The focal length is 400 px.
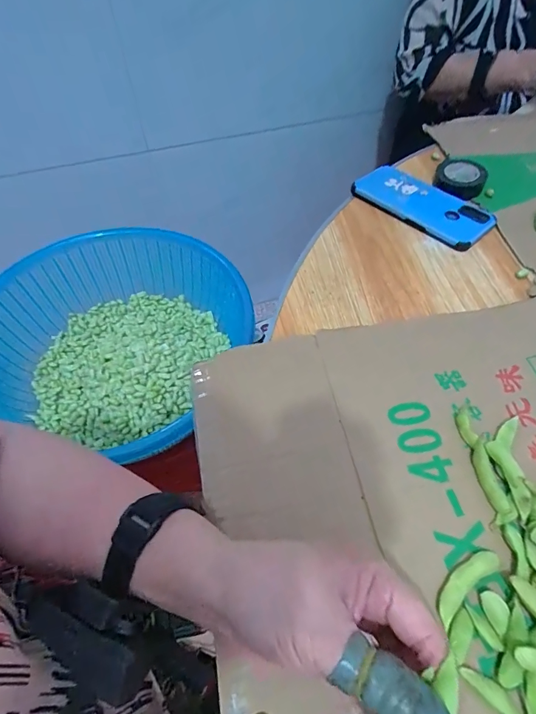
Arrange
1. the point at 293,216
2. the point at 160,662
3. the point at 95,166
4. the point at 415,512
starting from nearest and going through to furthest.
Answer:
1. the point at 415,512
2. the point at 160,662
3. the point at 95,166
4. the point at 293,216

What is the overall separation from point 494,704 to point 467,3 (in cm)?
94.2

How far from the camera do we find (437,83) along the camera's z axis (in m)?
0.721

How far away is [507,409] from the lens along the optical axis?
32.6 centimetres

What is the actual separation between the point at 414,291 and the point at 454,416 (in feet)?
0.484

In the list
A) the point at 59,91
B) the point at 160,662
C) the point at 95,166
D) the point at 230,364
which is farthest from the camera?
the point at 95,166

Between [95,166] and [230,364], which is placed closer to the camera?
[230,364]

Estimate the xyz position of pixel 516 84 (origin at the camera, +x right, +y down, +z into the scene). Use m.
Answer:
(0.425, -0.467, 0.679)

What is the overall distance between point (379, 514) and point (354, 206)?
360mm

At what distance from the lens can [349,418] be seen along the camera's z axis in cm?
32.3

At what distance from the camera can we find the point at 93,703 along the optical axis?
0.287 m

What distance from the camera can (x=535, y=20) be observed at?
27.06 inches

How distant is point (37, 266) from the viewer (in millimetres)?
617

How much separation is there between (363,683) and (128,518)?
0.485ft

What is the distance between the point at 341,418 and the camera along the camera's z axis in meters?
0.322

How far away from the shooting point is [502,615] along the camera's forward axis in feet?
0.792

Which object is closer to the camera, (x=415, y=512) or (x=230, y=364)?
(x=415, y=512)

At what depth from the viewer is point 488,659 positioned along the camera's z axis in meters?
0.236

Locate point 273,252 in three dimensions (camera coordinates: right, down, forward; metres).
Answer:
(0.019, -0.375, 1.430)

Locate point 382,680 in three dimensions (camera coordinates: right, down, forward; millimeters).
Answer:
(48, 136, 167)

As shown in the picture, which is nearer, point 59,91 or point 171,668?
point 171,668

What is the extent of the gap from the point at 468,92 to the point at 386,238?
19.79 inches

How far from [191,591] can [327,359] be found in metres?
0.205
